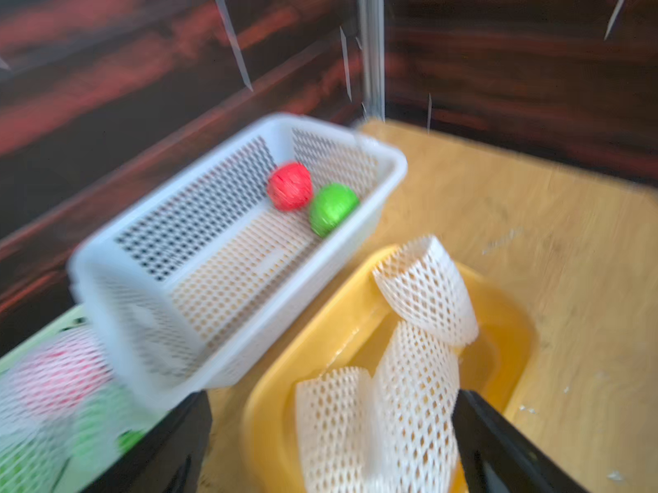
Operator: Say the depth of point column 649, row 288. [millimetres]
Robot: roughly 294 mm
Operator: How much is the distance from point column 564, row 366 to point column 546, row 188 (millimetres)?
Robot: roughly 243 mm
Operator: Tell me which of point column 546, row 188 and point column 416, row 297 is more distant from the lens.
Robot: point column 546, row 188
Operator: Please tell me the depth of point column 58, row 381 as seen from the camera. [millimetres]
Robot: roughly 250 mm
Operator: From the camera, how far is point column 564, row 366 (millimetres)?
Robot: roughly 263 mm
